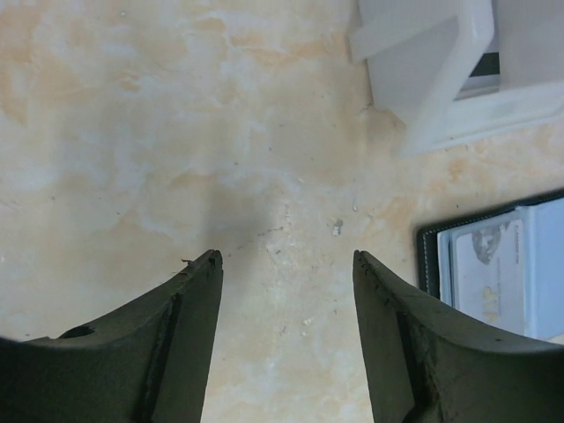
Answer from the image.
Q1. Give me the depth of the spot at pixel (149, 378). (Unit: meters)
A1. 0.072

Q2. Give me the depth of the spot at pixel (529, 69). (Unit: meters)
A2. 0.228

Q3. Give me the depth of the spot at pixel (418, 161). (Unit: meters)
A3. 0.217

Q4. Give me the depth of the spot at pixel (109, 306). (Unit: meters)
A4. 0.170

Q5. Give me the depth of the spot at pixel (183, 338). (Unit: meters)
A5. 0.094

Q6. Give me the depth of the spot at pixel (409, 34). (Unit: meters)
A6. 0.152

